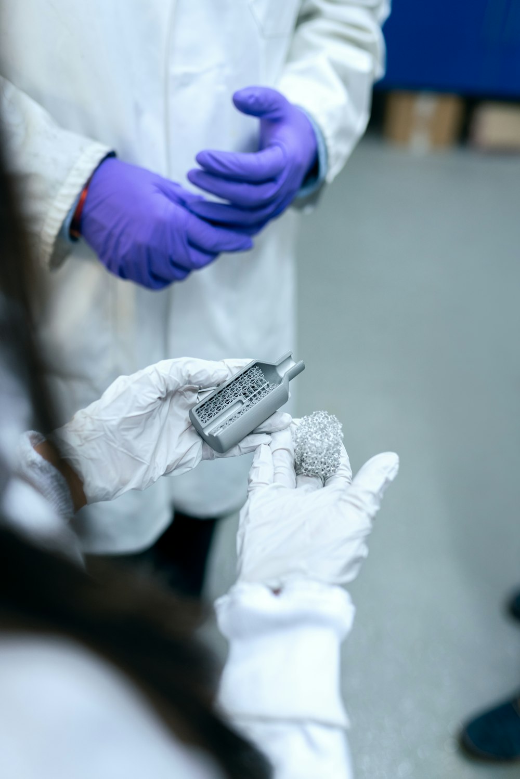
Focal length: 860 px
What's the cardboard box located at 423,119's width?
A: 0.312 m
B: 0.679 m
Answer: A
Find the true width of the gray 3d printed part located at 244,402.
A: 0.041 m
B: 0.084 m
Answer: A
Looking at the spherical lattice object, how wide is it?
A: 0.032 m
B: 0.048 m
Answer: B
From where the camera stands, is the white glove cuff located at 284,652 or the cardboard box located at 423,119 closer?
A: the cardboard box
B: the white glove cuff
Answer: B
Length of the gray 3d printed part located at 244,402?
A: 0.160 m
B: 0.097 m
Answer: B
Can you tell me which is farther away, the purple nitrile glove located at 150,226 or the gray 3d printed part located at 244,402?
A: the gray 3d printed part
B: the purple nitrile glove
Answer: B
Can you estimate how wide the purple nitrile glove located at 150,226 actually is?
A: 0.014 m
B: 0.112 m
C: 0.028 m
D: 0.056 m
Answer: B
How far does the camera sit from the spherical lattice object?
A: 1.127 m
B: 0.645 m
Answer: B
